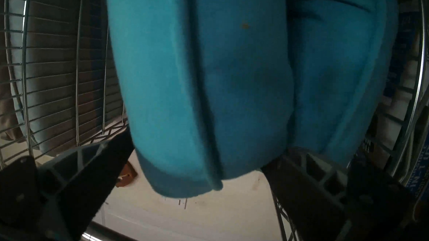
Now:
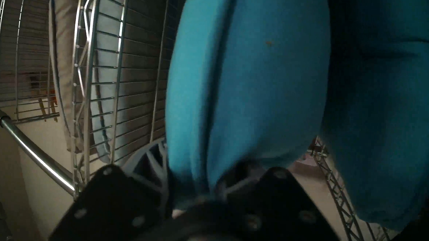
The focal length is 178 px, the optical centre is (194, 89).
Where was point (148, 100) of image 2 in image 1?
[67, 82]
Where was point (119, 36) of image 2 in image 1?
[24, 15]
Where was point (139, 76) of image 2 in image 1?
[52, 56]
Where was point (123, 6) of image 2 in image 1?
out of view
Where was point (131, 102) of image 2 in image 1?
[45, 84]
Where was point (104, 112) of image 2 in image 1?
[14, 95]
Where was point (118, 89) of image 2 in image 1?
[25, 71]
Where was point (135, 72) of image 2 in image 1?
[47, 52]
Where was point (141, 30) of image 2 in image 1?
[51, 7]
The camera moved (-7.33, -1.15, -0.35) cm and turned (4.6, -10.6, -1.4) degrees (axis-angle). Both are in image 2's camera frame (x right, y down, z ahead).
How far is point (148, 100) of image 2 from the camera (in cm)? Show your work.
In image 1: (67, 82)
Lens distortion: too large to triangulate
Depth ≈ 30.8 cm
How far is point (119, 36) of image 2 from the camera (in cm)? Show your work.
In image 1: (24, 15)
Lens distortion: too large to triangulate
Depth ≈ 21.8 cm
